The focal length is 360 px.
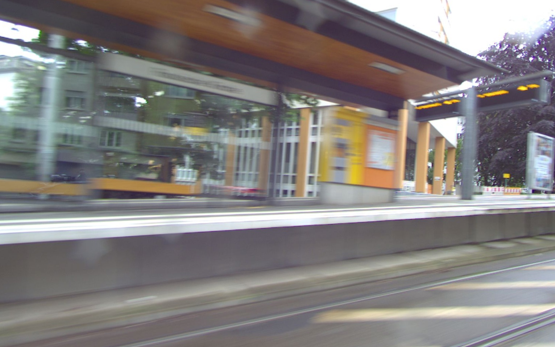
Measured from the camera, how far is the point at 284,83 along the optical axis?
713 centimetres

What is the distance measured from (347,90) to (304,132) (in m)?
16.9

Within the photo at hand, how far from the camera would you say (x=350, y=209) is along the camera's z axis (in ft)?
17.4

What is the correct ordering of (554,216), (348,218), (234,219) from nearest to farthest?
(234,219)
(348,218)
(554,216)

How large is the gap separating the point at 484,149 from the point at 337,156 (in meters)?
35.7

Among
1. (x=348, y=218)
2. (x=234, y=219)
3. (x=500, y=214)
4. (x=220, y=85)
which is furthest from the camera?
(x=500, y=214)

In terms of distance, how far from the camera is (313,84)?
797cm

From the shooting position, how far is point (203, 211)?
4145mm

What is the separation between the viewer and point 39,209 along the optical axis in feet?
10.9

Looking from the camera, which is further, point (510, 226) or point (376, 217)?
point (510, 226)

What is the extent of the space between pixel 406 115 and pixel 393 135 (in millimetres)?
18623

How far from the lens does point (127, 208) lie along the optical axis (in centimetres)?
373

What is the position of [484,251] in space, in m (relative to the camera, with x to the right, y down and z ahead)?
(3.92, 1.41, 6.76)

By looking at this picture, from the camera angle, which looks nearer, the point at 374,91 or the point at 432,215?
the point at 432,215

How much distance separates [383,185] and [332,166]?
1.69 m

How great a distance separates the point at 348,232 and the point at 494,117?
122 feet

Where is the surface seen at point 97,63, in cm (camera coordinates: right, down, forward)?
(-272, -159, 540)

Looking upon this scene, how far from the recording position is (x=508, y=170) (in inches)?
1366

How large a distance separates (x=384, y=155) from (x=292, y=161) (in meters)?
17.9

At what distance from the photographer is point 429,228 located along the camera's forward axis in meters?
7.34

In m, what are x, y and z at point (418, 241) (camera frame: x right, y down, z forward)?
(2.75, 1.28, 6.99)

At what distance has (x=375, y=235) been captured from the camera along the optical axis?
257 inches
